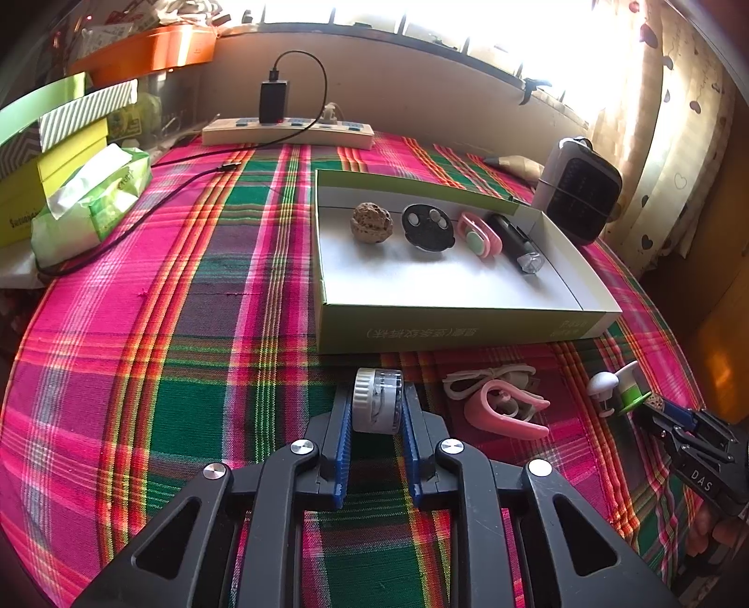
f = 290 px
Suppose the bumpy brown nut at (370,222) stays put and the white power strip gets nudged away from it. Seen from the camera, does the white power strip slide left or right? Left
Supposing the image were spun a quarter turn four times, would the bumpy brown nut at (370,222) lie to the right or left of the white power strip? Right
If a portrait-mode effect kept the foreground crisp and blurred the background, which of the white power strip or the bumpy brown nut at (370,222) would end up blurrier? The white power strip
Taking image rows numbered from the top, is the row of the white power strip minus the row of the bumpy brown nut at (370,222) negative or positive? Negative
